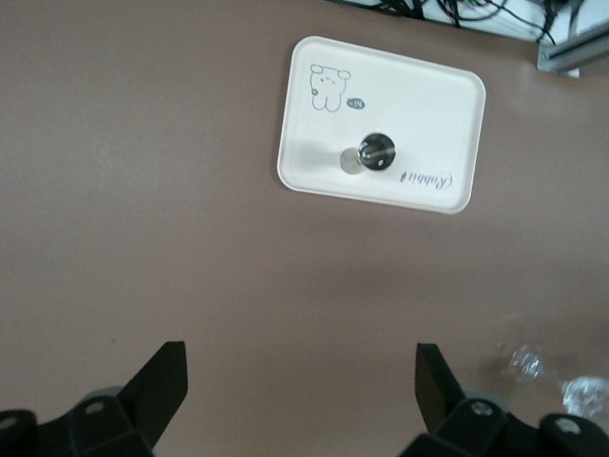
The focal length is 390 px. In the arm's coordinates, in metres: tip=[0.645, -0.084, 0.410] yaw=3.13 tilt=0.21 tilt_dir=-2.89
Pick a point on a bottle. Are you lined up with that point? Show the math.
Bottle: pixel (378, 152)
Where the gripper would land: (262, 254)
Offset right in the picture: about 0.134 m
Offset up in the picture: about 0.132 m
Picture right, in the arm's axes = (cos(yaw), sin(yaw)) = (cos(3.13), sin(3.13)) = (-1.000, 0.012)
Picture up, in the arm's axes = (-sin(yaw), cos(yaw)) = (-0.012, -1.000)
Move = offset right * picture right + offset up * picture up = 0.134 * (-1.000, 0.012) + 0.132 * (-0.012, -1.000) = (-0.136, -0.130) m
New position = tip + move = (0.645, -0.084) + (-0.136, -0.130) = (0.509, -0.214) m
Distance to move = sqrt((-0.136)^2 + (-0.130)^2) = 0.188 m
Lined up (within 0.02 m)? 0.188 >= 0.02, so no
